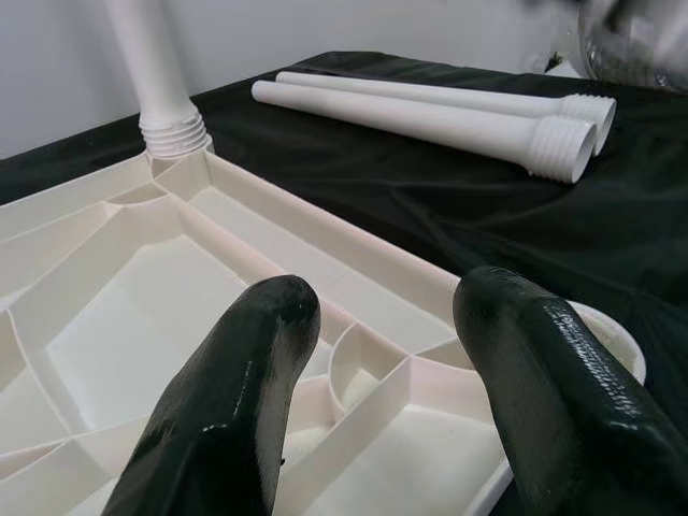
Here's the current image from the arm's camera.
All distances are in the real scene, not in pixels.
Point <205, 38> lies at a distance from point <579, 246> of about 49.2 cm.
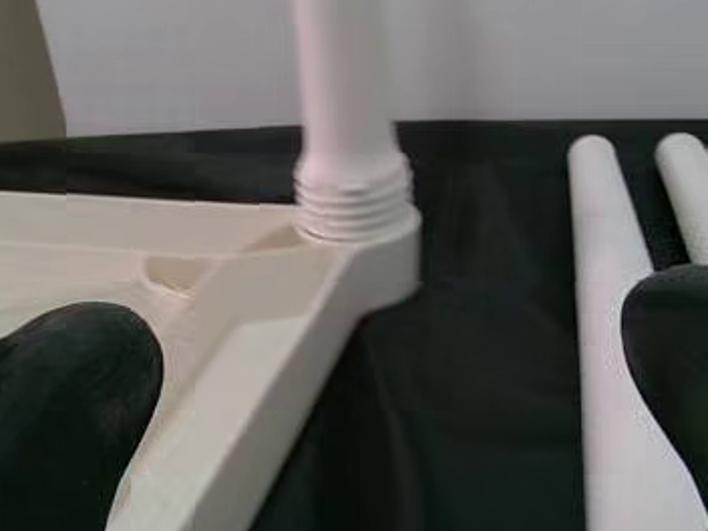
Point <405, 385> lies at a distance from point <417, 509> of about 7.1 cm.
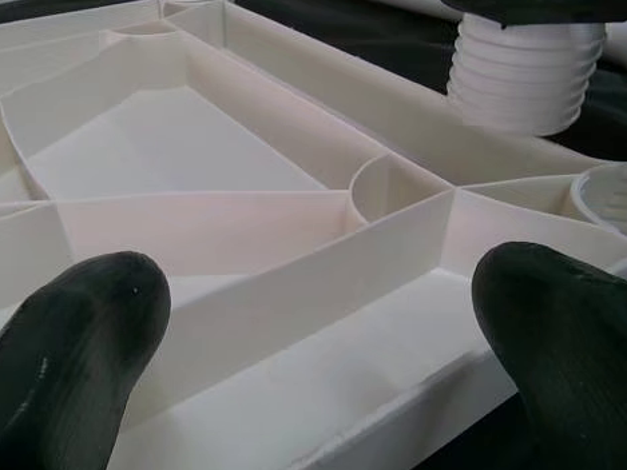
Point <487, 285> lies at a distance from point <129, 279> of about 6.2 cm.
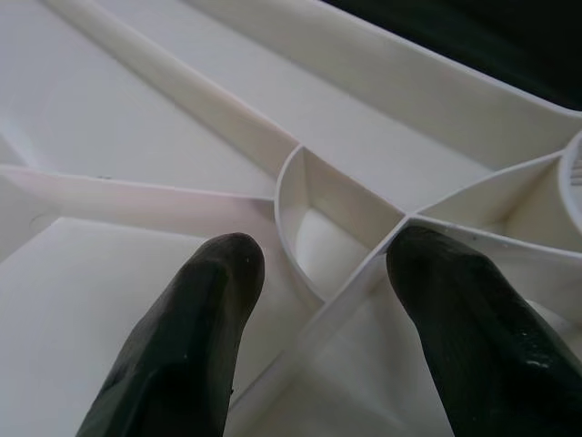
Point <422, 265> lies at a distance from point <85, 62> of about 21.6 cm.
